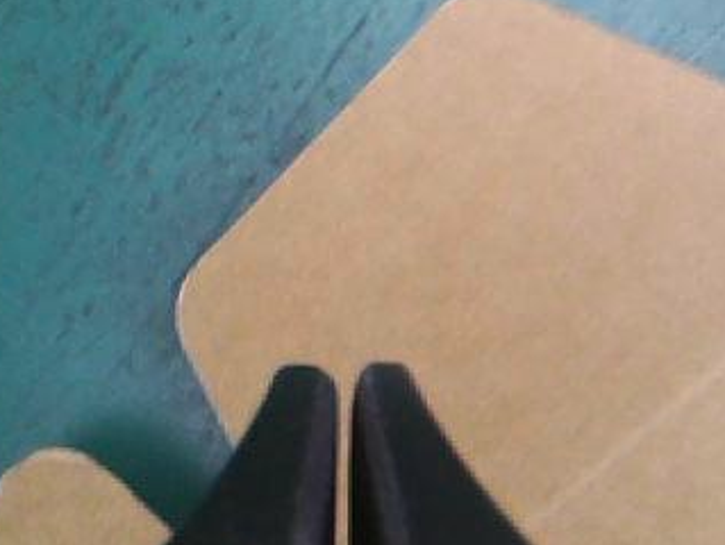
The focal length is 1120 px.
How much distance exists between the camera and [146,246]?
0.327 metres

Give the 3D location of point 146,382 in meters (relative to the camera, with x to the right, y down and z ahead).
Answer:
(-0.062, 0.031, 0.325)

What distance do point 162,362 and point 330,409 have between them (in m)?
0.223

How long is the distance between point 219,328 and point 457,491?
0.698ft

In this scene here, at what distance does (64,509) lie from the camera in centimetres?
31.7

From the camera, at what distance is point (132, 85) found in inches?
12.97

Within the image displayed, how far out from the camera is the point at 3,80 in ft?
1.085

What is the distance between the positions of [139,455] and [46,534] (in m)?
0.032

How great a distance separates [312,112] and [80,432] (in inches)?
4.47

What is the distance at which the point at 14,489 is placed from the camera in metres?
0.319

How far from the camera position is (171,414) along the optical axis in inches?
12.78

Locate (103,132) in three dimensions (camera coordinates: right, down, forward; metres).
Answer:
(-0.077, -0.041, 0.329)

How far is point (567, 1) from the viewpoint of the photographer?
1.074 feet

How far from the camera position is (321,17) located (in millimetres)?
329

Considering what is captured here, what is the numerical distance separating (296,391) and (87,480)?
0.221 m

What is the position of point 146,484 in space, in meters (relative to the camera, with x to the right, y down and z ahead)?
(-0.061, 0.059, 0.324)

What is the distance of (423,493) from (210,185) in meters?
0.243

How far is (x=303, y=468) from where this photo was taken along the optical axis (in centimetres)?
9.7
